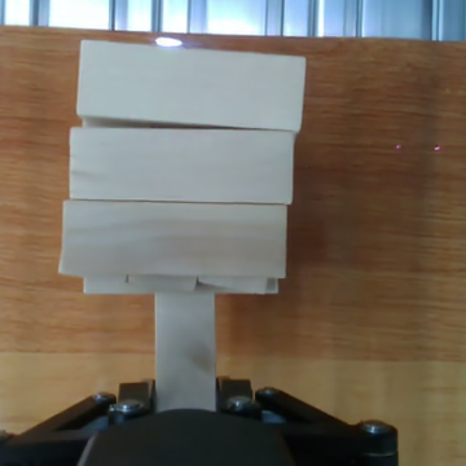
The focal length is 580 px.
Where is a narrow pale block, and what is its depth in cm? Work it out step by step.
Pixel: (153, 84)
Edge pixels: (80, 79), (303, 93)
Size in the image = √((303 − 80)² + (93 − 79)²) = 223 px
Actual size ≈ 7.5 cm
Depth = focal length × actual size ÷ size in the image = 580 × 7.5 ÷ 223 = 19.5 cm
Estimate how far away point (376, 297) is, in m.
0.297
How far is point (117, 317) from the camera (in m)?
0.295
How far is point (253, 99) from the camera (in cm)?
19.6
